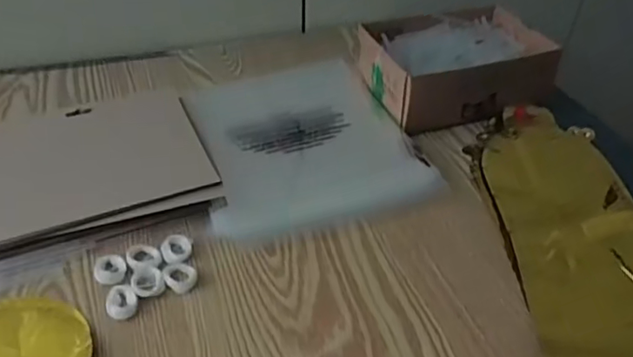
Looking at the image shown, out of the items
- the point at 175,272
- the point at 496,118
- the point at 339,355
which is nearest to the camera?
the point at 339,355

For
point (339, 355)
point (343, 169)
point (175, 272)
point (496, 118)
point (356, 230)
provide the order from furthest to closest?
point (496, 118) → point (343, 169) → point (356, 230) → point (175, 272) → point (339, 355)

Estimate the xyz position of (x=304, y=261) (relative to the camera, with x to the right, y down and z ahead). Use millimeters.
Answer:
(-10, 68, 461)

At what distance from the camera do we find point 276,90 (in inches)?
25.04

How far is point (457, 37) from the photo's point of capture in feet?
2.128

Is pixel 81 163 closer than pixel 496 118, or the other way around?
pixel 81 163

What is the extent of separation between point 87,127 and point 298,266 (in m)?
0.270

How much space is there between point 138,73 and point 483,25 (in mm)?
412

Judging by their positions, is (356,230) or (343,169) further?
(343,169)

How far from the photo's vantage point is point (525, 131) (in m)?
0.588

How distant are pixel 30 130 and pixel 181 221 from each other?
21.3 cm

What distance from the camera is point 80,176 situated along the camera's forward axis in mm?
521

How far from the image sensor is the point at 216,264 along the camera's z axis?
1.494 feet

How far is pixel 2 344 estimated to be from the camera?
0.391 metres

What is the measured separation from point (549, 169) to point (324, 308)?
0.266 metres

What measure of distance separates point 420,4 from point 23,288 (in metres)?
0.568

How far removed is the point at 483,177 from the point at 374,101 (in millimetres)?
150

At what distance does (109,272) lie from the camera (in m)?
0.441

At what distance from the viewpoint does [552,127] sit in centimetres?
58.8

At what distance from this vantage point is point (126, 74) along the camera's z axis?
2.230 feet

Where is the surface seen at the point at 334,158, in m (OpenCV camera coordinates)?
(0.018, -0.020, 0.557)

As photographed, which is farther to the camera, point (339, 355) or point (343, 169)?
point (343, 169)

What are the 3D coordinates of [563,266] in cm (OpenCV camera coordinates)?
(20.4, 7.2, 46.4)
